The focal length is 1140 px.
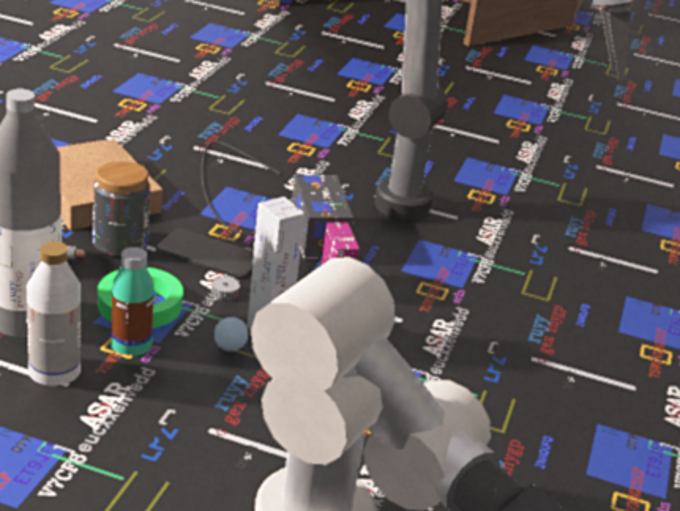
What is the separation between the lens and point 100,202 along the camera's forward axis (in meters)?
1.582

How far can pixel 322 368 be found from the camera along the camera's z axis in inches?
41.30

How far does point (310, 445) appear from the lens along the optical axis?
1099mm

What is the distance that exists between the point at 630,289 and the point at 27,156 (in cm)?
90.2

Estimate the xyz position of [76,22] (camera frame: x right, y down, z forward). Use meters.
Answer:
(-0.539, -0.477, 2.353)

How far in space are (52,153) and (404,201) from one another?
0.625m

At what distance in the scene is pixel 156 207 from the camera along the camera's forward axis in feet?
5.688

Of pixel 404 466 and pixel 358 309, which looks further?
pixel 404 466

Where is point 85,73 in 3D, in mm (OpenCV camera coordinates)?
(-474, -340, 2146)

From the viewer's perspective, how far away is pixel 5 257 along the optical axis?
4.540 ft

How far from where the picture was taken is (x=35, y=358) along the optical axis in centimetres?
135.7

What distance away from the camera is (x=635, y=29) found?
2.755 m

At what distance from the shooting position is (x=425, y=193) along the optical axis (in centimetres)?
182.4

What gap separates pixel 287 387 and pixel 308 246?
596 millimetres

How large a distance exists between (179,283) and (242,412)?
0.251 m
